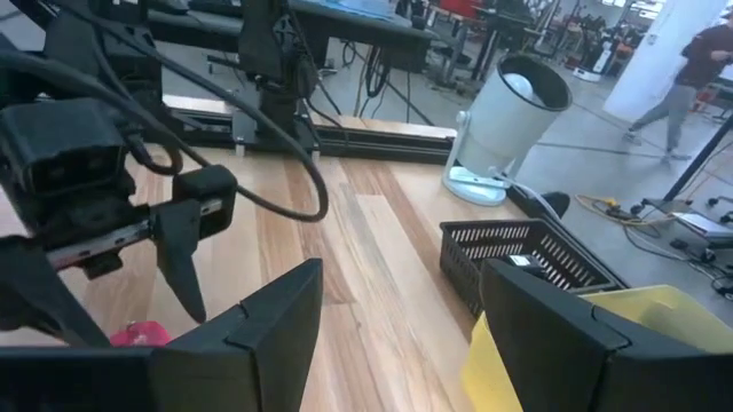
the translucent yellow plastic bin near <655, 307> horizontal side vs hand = right
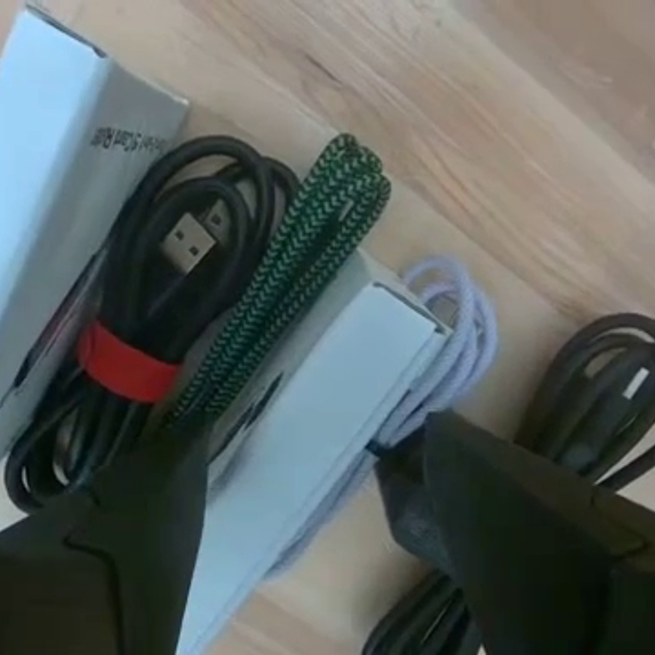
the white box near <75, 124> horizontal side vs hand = left
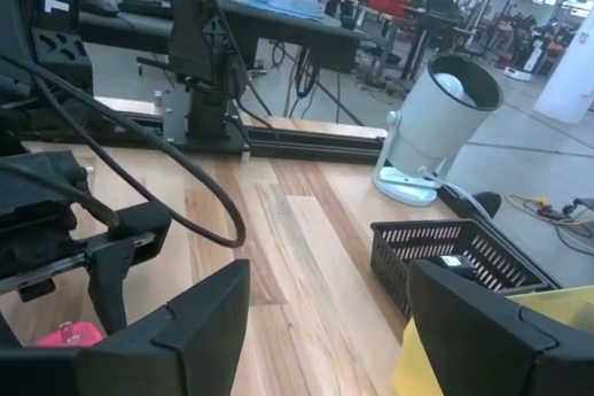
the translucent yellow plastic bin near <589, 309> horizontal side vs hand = right
